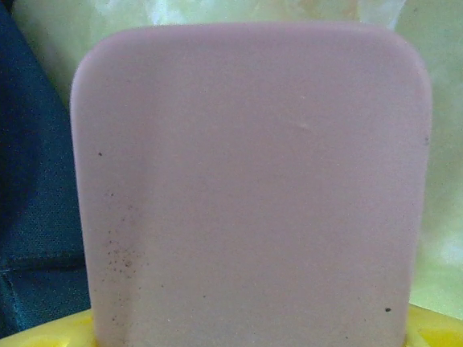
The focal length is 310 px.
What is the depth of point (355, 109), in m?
0.055
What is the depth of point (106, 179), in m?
0.061
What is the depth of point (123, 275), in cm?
6.4
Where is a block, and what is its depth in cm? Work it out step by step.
Position in the image: (250, 200)
Edges: (79, 204), (422, 204)
Apparent size = 422 - 79 = 343 px
Actual size ≈ 6.6 cm
Depth = focal length · actual size / apparent size = 310 · 6.6 / 343 = 6.0 cm
